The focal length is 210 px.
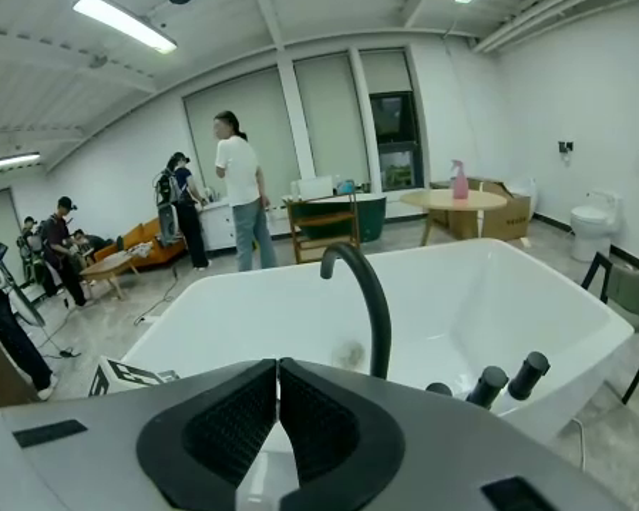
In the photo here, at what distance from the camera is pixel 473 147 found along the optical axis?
2699 mm

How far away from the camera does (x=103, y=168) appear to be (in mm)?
2556

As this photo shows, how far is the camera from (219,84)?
240.7 centimetres

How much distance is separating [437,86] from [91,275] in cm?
530.9

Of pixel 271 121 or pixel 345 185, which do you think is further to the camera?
pixel 271 121

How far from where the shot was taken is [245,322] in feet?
3.136

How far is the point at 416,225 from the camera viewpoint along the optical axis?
295.8cm

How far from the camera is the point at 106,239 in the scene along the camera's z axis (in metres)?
3.031

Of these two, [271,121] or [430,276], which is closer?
[430,276]

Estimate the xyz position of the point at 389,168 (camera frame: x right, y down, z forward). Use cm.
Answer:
(105.0, -126.6, 306.0)

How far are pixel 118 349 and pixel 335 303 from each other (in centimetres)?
179.1

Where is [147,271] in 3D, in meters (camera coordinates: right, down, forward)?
(-2.631, 0.249, 2.684)

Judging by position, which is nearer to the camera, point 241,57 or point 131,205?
point 241,57

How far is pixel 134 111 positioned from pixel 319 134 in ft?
9.919

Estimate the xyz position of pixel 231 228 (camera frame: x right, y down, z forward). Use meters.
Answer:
(-1.155, -0.361, 2.671)

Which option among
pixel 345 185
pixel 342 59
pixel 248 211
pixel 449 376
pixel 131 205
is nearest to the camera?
pixel 449 376

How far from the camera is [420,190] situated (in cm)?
314.8

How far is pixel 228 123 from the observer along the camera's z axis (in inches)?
55.20

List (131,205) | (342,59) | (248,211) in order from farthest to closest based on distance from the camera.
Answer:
1. (131,205)
2. (342,59)
3. (248,211)

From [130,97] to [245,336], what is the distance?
3.855 metres

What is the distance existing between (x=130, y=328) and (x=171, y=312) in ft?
4.764

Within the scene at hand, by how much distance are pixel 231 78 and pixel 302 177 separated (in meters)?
1.768

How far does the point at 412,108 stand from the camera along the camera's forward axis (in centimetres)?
272.2
